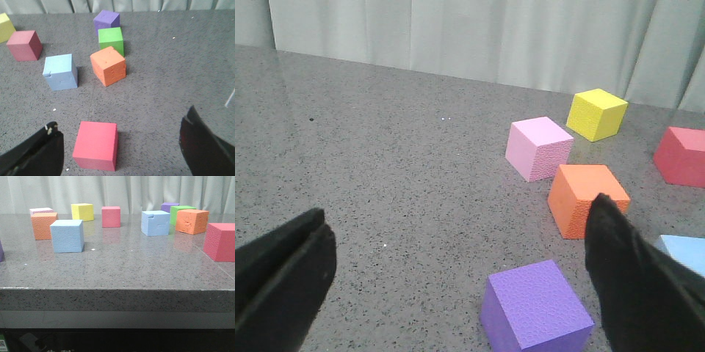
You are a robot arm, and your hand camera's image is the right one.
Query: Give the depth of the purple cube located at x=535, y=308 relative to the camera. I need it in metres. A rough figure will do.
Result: 0.27
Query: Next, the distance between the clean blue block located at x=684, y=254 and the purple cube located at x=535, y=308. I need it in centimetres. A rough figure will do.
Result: 16
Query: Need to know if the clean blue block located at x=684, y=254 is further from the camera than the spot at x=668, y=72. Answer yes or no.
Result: No
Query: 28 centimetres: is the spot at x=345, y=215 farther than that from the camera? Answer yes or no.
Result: Yes
